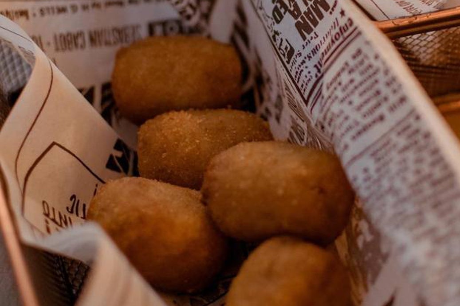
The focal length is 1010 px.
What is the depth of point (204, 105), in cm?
44.5
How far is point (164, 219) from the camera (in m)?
0.363
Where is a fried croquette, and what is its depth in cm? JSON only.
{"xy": [277, 192], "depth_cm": 34.8}
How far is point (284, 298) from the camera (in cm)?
32.3
